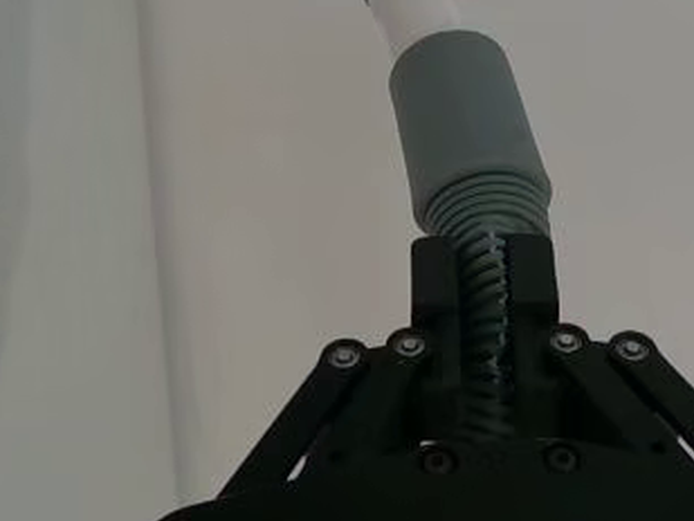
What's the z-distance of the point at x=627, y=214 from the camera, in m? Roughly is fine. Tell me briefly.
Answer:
In camera coordinates, the point at x=627, y=214 has a depth of 0.45 m.
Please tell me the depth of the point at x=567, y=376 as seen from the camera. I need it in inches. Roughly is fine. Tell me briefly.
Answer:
The z-distance from the camera to the point at x=567, y=376 is 6 in.
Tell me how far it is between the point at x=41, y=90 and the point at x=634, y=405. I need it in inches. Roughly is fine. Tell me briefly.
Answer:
The real-world distance between the point at x=41, y=90 and the point at x=634, y=405 is approximately 12 in.
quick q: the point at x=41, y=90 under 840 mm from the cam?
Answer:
yes
